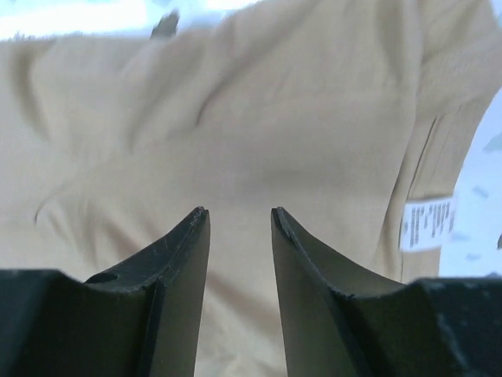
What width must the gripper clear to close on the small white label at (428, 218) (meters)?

0.029 meters

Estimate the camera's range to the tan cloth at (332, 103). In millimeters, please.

172 millimeters

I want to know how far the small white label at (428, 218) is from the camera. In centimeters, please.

19.3 centimeters

